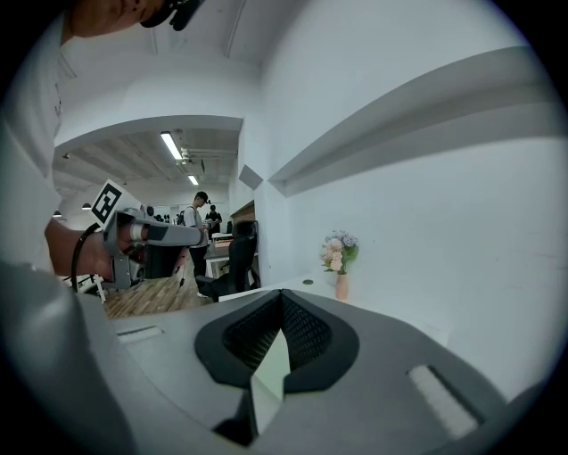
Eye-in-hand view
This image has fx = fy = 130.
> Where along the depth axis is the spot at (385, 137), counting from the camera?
approximately 0.385 m
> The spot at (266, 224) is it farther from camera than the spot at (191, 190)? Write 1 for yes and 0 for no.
0
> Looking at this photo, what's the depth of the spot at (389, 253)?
approximately 0.439 m
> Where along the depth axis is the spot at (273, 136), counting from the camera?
approximately 0.931 m
